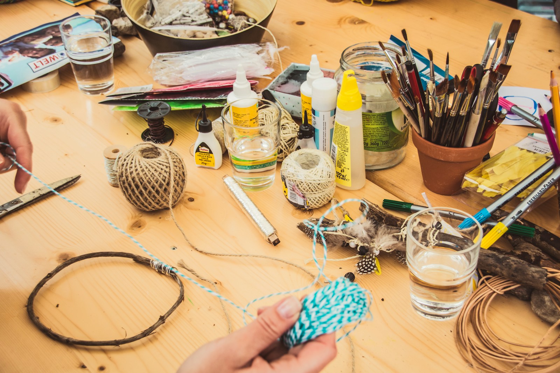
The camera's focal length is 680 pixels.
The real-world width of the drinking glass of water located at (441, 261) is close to 6 cm.
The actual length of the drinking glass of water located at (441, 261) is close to 10 cm.
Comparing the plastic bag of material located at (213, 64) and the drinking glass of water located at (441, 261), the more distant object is the plastic bag of material.
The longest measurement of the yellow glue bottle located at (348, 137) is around 13 cm.
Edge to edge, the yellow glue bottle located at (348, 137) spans 3 cm.
